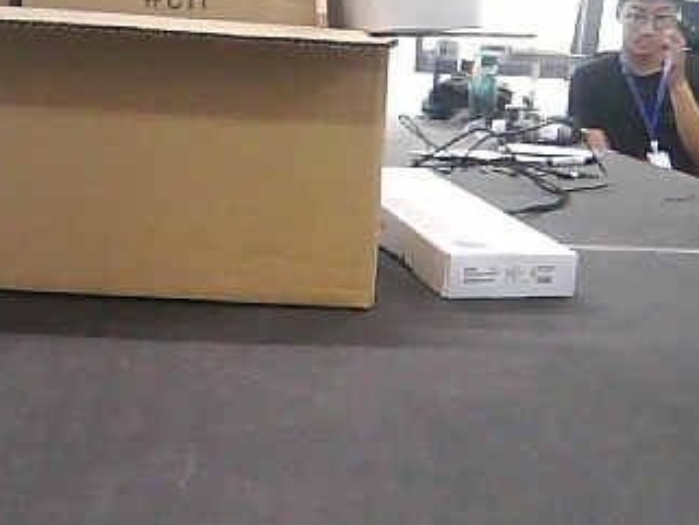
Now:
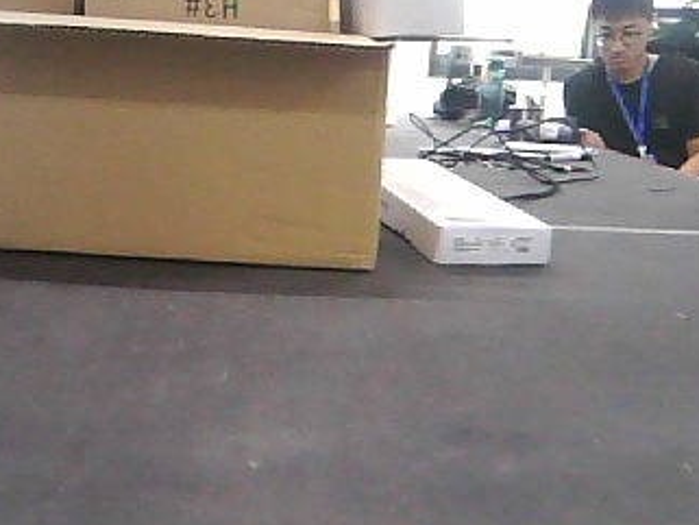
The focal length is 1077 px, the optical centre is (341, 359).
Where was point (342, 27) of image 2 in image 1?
[331, 20]
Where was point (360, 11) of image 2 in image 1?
[353, 2]
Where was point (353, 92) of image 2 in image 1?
[347, 98]
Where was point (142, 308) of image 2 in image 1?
[91, 366]
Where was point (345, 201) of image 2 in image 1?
[338, 227]
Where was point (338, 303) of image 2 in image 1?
[331, 356]
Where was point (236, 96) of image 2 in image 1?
[206, 104]
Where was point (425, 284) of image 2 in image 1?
[434, 326]
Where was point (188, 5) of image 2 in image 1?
out of view
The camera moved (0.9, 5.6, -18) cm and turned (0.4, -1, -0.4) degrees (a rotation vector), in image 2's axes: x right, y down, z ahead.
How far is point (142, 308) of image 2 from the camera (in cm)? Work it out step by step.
In image 1: (91, 366)
Lens distortion: small
Without the rotation = (91, 366) rotated by (-0.4, 1, 0.4) degrees = (111, 372)
Shift in y = 372 - 308 = 64 px
Pixels from centre = 372 - 359 = 13 px
Depth = (focal length × move down - pixels from centre × move ahead) / shift = (1077 × 5.6 - 13 × (-18)) / 64 = (6031.2 - (-234)) / 64 = 6265.2 / 64 = 97.9 cm
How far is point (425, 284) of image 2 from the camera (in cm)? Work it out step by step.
In image 1: (434, 326)
Lens distortion: small
Without the rotation = (434, 326) rotated by (-0.4, 1, 0.4) degrees = (453, 334)
Shift in y = 334 - 284 = 50 px
Pixels from centre = 334 - 359 = -25 px
Depth = (focal length × move down - pixels from centre × move ahead) / shift = (1077 × 5.6 - (-25) × (-18)) / 50 = (6031.2 - 450) / 50 = 5581.2 / 50 = 111.6 cm
